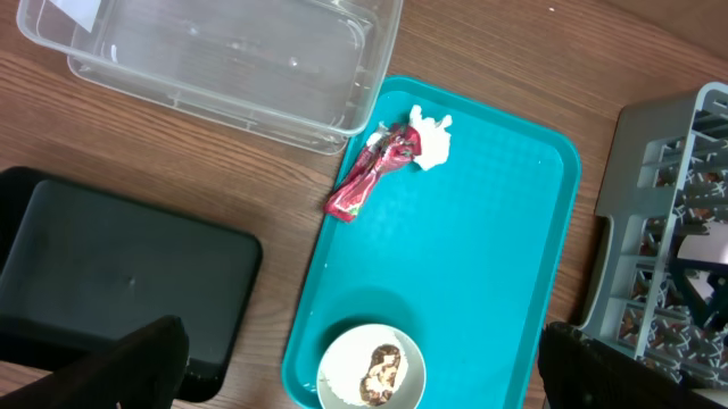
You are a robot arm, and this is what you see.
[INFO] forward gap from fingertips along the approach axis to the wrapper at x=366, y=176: 32 centimetres
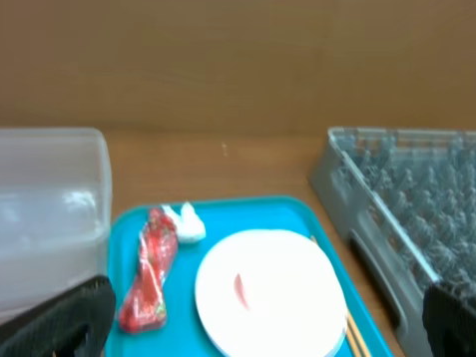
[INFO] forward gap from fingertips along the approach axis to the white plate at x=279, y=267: 26 centimetres
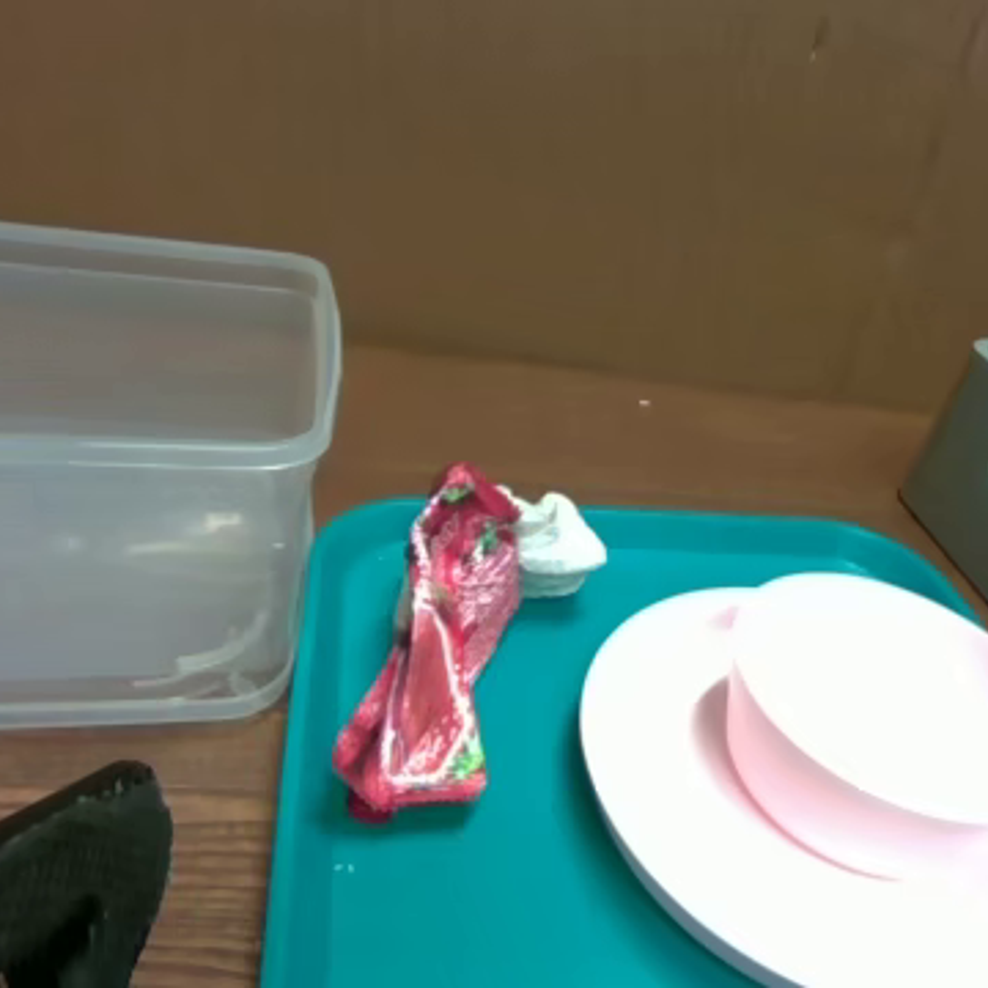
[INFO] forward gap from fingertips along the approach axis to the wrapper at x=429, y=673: 17 centimetres
